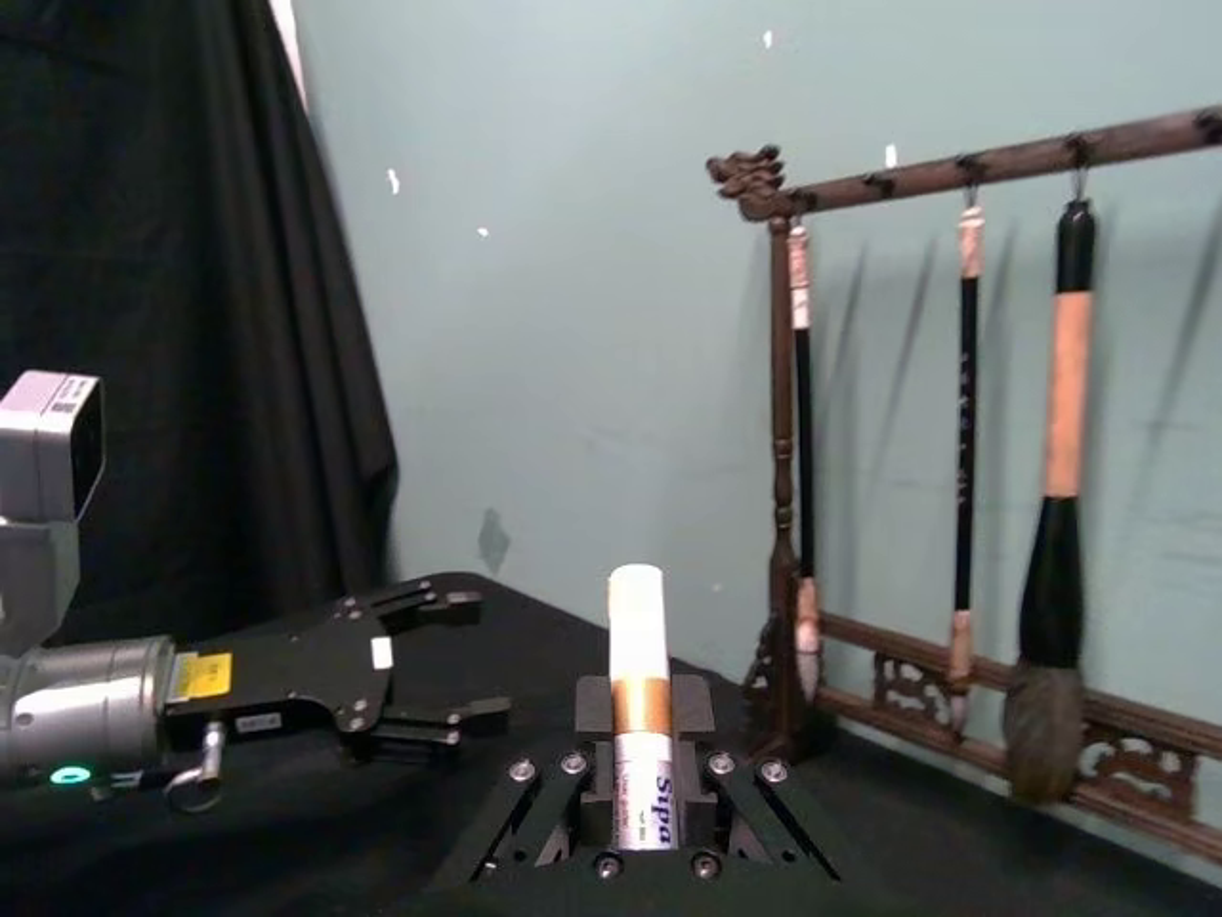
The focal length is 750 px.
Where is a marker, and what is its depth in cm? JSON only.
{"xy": [646, 820], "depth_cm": 14.2}
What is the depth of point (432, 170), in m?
0.78
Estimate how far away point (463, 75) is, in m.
0.71
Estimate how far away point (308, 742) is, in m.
0.52
